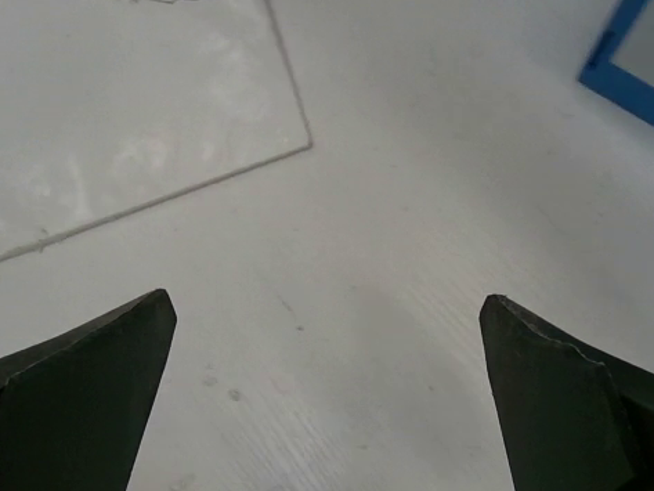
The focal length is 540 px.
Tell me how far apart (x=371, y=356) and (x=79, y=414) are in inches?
7.33

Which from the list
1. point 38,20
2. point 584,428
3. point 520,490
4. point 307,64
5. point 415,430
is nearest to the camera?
point 584,428

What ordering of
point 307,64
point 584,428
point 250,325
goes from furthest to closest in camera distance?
1. point 307,64
2. point 250,325
3. point 584,428

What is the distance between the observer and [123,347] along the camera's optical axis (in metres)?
0.121

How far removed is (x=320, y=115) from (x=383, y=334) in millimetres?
125

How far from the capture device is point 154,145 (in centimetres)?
31.9

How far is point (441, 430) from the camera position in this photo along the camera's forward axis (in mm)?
260

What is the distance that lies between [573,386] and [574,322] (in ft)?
0.606

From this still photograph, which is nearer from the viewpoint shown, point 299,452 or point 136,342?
point 136,342

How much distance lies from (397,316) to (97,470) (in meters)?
0.185

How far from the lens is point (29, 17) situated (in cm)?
35.2

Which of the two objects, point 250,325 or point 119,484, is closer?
point 119,484

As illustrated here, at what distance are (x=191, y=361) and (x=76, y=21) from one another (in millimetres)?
226

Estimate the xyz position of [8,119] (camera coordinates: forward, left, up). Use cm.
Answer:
(34.1, 19.7, 7.8)

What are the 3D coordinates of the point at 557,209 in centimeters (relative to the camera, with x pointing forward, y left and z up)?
(27.0, -11.7, 1.8)

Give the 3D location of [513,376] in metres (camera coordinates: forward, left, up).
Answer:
(0.122, -0.043, -0.030)

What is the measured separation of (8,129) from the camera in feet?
1.116

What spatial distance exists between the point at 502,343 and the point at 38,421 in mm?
99

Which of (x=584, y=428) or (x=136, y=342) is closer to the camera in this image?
(x=584, y=428)

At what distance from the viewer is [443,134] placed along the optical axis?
288 millimetres

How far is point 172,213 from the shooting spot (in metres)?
0.309

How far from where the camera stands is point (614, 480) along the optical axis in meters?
0.076

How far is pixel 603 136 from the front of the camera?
0.272m
